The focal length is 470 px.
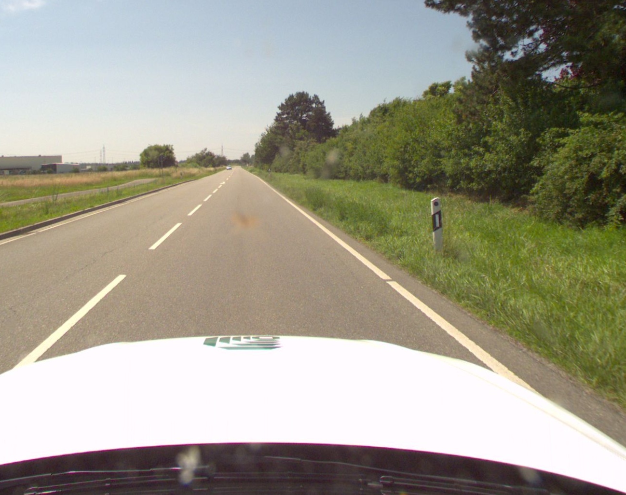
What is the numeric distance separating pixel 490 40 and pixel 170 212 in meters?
12.9

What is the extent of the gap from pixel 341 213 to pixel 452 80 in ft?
67.9

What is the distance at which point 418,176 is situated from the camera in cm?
1885

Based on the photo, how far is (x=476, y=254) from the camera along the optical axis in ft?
23.5

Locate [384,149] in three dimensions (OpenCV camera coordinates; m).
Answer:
(2.97, -4.22, 20.59)

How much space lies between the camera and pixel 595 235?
8317 mm

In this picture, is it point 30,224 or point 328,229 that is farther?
point 30,224

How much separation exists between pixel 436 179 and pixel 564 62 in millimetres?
6883

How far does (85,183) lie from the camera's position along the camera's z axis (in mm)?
39348

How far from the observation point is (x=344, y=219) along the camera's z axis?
10.7 meters

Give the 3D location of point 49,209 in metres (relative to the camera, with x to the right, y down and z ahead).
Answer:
(-9.32, -1.21, 15.29)

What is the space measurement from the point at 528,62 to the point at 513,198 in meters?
3.52

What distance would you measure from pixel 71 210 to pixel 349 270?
12.9m

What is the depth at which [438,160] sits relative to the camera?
56.5 feet

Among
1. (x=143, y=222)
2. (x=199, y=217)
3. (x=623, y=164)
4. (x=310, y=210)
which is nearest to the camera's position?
(x=623, y=164)

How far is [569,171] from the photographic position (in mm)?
9796

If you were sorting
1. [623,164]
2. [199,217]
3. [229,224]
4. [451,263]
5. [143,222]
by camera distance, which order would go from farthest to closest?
[199,217] → [143,222] → [229,224] → [623,164] → [451,263]

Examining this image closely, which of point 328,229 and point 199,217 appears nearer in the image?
point 328,229

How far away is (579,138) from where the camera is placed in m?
10.1

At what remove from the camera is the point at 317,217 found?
13114mm

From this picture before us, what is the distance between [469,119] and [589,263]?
317 inches

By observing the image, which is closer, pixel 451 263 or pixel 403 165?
pixel 451 263

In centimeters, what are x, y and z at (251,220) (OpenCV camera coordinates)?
(-174, -74, 1277)
